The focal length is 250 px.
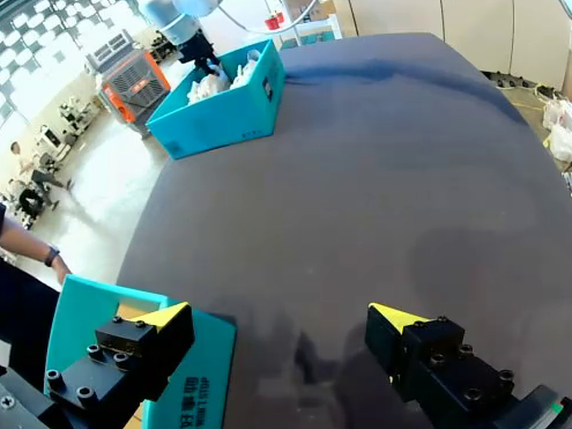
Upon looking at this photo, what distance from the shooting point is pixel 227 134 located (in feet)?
1.799

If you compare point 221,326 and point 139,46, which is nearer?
point 221,326

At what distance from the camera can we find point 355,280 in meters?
0.306

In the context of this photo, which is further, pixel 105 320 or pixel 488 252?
pixel 105 320

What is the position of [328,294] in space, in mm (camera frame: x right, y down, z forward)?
(57, 105, 307)

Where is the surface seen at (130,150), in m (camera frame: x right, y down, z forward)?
(-2.264, -0.930, 2.954)

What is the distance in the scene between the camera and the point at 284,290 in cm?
32.9

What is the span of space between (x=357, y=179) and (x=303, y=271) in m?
0.178

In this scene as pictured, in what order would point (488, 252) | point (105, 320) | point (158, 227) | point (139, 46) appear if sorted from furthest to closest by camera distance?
point (139, 46) → point (158, 227) → point (105, 320) → point (488, 252)

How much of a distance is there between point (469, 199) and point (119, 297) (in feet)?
1.810

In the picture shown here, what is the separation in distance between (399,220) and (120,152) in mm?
4013

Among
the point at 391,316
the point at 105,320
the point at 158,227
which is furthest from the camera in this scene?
the point at 158,227

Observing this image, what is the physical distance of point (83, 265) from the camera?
188.1 cm

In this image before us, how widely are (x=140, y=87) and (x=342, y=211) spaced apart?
3.229m

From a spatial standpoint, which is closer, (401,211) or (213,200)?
(401,211)

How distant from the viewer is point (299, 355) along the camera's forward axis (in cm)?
27.2

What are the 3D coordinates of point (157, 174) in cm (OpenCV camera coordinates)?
(-130.0, -41.3, 222.1)

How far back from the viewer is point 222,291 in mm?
357

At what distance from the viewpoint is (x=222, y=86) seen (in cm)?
66.7

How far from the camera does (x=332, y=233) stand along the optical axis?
357 millimetres

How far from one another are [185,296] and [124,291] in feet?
0.490

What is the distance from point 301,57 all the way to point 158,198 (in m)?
0.718

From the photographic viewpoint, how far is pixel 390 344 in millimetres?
80
